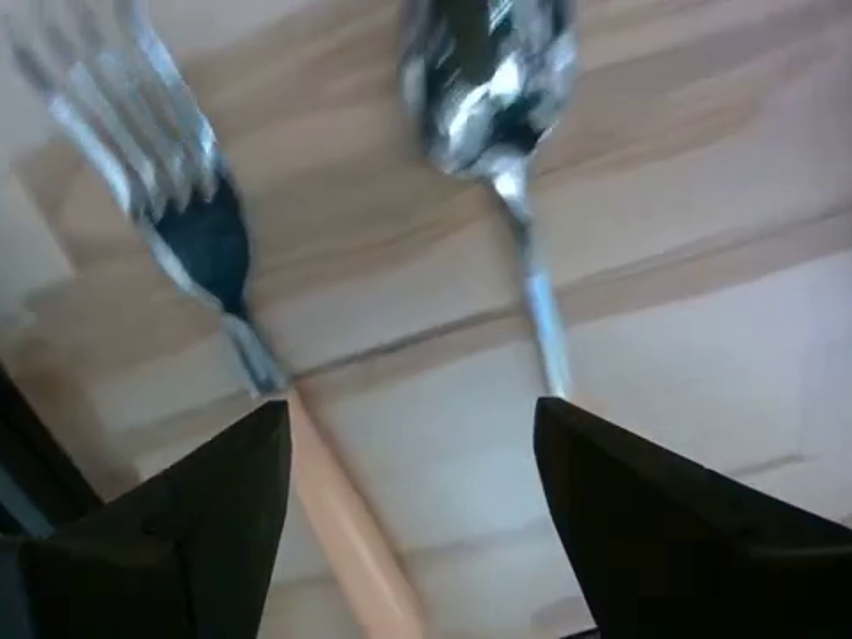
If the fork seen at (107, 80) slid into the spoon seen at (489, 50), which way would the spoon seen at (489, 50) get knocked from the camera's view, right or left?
right
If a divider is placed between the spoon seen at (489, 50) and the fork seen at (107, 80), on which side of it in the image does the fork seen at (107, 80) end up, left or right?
left
